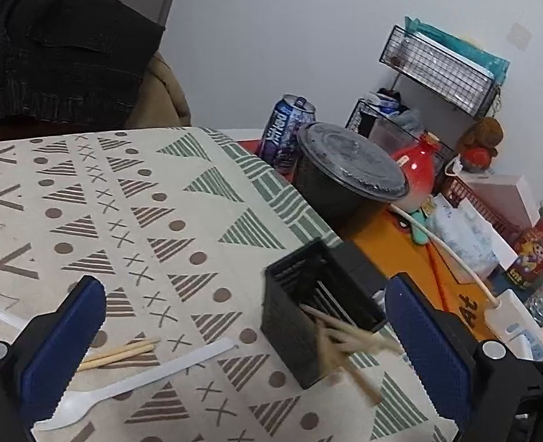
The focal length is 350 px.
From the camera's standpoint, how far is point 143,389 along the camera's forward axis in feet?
0.754

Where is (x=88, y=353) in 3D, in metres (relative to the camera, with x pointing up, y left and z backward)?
(-0.105, 0.136, -0.229)

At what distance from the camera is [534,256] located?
21.62 inches

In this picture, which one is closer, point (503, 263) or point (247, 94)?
point (503, 263)

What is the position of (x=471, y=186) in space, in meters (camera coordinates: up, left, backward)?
(0.060, -0.417, -0.645)

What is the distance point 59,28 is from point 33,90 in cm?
10.5

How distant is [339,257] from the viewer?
0.790 ft

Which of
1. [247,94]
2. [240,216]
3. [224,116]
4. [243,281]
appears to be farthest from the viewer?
[224,116]

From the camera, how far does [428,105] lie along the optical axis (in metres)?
0.778

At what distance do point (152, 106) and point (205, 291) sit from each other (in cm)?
34.0

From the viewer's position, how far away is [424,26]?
64.0 centimetres

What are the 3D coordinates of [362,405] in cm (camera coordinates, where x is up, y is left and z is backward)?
(-17.5, -8.7, -29.1)

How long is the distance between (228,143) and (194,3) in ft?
3.961

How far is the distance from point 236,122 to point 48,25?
37.98 inches

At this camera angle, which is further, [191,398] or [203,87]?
[203,87]

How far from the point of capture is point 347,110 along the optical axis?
0.970 m

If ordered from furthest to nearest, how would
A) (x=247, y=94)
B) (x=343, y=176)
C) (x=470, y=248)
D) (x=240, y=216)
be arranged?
(x=247, y=94)
(x=470, y=248)
(x=240, y=216)
(x=343, y=176)

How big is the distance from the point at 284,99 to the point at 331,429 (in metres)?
0.420

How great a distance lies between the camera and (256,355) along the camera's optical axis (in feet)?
0.960

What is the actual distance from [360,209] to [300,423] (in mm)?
264

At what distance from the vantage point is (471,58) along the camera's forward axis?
0.577 meters

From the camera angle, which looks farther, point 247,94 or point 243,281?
point 247,94

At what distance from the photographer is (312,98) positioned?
104.5 cm
